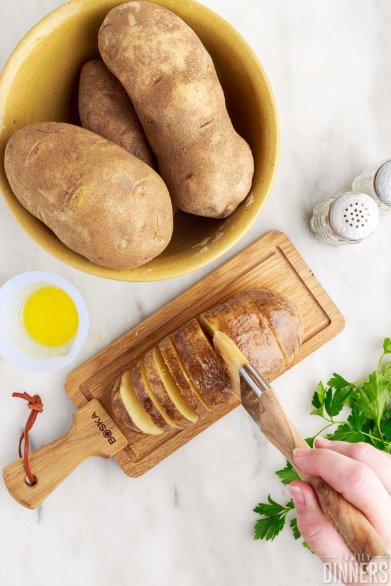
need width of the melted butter 4 cm
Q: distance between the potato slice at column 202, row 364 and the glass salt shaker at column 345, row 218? 15 cm
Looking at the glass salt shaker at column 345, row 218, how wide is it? 4 cm
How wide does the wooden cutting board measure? 9 cm
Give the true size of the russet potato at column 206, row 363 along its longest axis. 15 cm
